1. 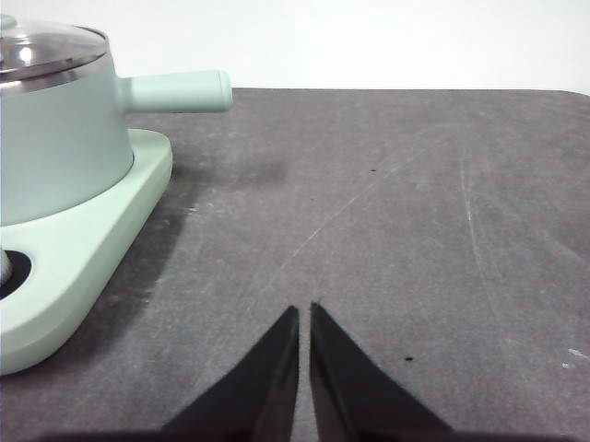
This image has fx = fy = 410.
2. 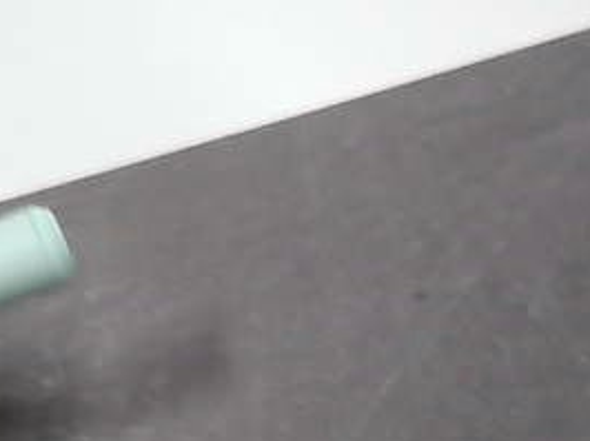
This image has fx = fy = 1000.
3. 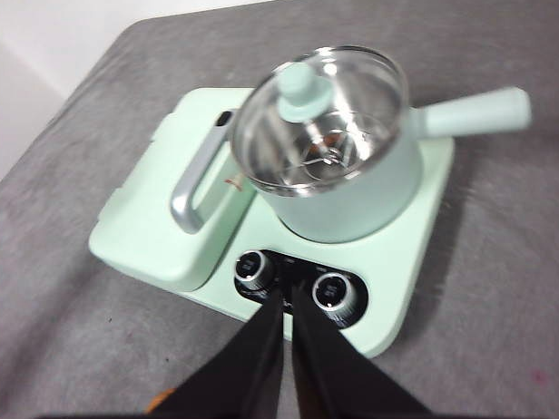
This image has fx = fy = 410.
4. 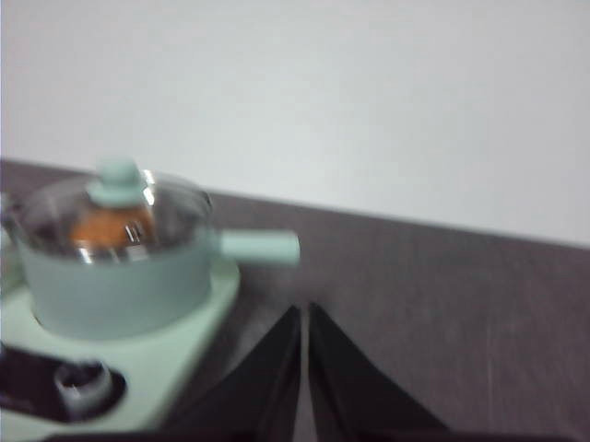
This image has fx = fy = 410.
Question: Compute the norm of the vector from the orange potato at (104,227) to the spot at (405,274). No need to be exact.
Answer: About 393 mm apart.

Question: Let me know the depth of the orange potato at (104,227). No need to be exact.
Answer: It's about 345 mm away.

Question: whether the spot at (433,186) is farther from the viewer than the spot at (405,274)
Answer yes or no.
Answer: Yes.

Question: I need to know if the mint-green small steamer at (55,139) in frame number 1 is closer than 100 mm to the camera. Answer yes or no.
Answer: No.

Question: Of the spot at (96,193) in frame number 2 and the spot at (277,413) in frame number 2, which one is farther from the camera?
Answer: The spot at (96,193) in frame number 2 is farther.

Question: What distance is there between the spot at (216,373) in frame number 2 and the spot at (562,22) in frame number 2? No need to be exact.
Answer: 401 mm

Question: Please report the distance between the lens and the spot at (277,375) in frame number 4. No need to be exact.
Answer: That's 82 mm.

